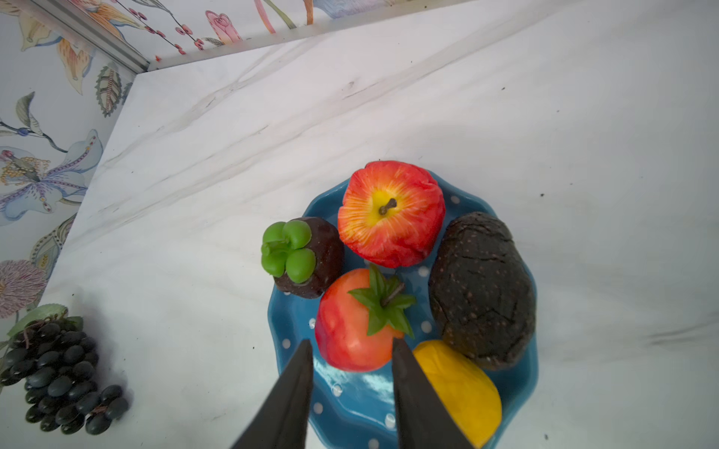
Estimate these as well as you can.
In image space from the wrist cam, does the gripper go up or down toward the red apple at column 390, row 217?
Looks like up.
how to center the jaws on the lemon? left or right, up or down, how much
5.9 cm to the right and 4.5 cm down should do it.
Say whether the arm needs to shift left or right to align with the green-topped dark fruit at column 303, row 247.
Left, I think.
